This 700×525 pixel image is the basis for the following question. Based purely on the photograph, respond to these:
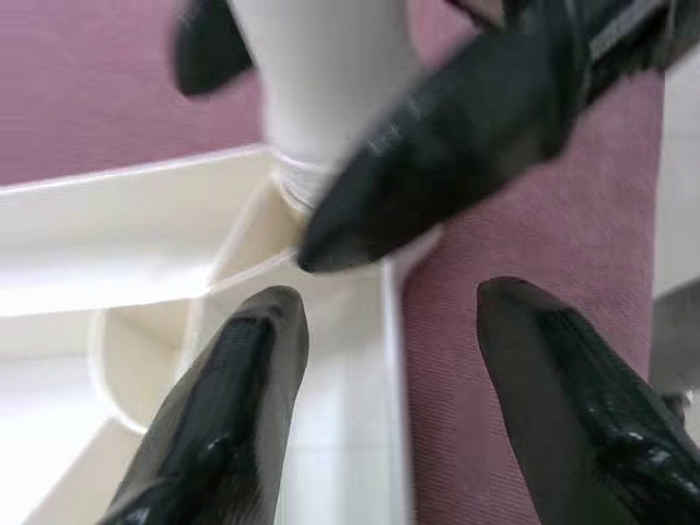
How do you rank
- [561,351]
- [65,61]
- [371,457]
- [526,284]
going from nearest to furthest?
1. [561,351]
2. [526,284]
3. [371,457]
4. [65,61]

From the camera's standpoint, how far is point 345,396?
6.08 inches

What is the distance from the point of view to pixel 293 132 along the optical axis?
12.6 centimetres

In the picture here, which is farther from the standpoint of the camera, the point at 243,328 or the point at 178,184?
the point at 178,184

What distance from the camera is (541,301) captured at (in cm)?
7.9

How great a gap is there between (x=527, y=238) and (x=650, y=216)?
0.045 m

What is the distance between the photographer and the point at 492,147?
84mm

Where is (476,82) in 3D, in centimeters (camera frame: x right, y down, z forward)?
(2.2, -3.2, 8.2)

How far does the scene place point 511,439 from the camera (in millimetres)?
83

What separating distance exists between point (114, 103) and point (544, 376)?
26.4cm

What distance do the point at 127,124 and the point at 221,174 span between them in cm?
10.8

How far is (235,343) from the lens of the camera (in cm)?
6.9

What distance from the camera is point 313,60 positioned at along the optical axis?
10.6 centimetres

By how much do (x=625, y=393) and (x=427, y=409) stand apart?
83 mm

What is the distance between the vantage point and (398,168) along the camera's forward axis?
8.7 centimetres

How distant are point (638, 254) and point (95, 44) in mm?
316

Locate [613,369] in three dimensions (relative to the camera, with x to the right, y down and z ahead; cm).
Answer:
(3.7, 1.6, 6.4)

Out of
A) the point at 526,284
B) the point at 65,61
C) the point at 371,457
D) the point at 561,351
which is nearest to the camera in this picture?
the point at 561,351

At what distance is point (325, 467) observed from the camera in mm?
146

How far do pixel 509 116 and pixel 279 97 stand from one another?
61 millimetres

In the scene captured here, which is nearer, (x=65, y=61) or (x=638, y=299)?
(x=638, y=299)

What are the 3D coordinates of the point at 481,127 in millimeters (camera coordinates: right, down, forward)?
(23, -24, 83)

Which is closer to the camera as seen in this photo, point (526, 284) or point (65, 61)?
point (526, 284)
